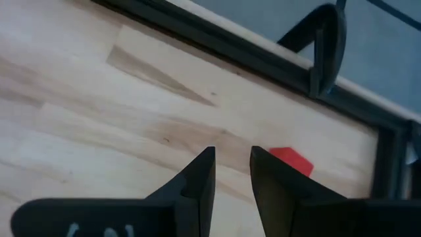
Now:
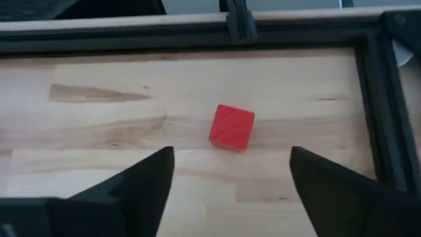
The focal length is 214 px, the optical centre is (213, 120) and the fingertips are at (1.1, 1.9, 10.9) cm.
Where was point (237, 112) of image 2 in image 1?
[303, 160]
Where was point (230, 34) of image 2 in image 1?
[310, 85]
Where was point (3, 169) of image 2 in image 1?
[21, 119]
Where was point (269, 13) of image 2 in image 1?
[341, 80]
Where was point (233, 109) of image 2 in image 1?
[300, 156]
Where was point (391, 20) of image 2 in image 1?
[414, 128]
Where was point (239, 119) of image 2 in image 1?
[304, 166]
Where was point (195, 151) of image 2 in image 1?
[239, 173]
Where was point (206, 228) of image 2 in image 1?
out of view
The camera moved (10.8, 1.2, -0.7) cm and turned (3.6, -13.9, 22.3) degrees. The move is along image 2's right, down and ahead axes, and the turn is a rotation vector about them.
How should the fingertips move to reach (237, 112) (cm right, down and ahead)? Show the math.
Match in image 1: (303, 160)
Lens distortion: small
With the camera's turn undone = (303, 160) rotated by (-3.6, 13.9, -22.3) degrees = (386, 126)
Shift in x = 386 - 237 = 149 px
Pixels from centre = 386 - 213 = 173 px
Depth = (focal length · move right - pixels from centre · move ahead) / shift = (214 · 10.8 - 173 · (-0.7)) / 149 = (2311.2 - (-121.1)) / 149 = 2432.3 / 149 = 16.3 cm
Right of the camera = (x - centre x) · depth / focal length = (237 - 213) · 16.3 / 214 = 1.8 cm
Down from the camera = (y - centre y) · depth / focal length = (112 - 120) · 16.3 / 214 = -0.6 cm
Offset = (right, down, depth) - fingertips = (1.8, -0.6, 16.3) - (1.1, 1.9, 10.9) = (0.7, -2.5, 5.4) cm
Is that point where the fingertips would close? no
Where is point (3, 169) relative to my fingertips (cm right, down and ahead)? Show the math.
Match in image 1: (21, 119)
Lens distortion: small
With the camera's turn undone = (21, 119) rotated by (-3.6, 13.9, -22.3) degrees = (110, 185)
Shift in x = 110 - 3 = 107 px
Pixels from centre = 110 - 213 = -103 px
Depth = (focal length · move right - pixels from centre · move ahead) / shift = (214 · 10.8 - (-103) · (-0.7)) / 107 = (2311.2 - 72.1) / 107 = 2239.1 / 107 = 20.9 cm
Right of the camera ≈ -20.8 cm
Down from the camera ≈ 4.8 cm
Offset = (right, down, depth) - fingertips = (-20.8, 4.8, 20.9) - (1.1, 1.9, 10.9) = (-21.9, 2.9, 10.0) cm
Is that point where the fingertips would close? no
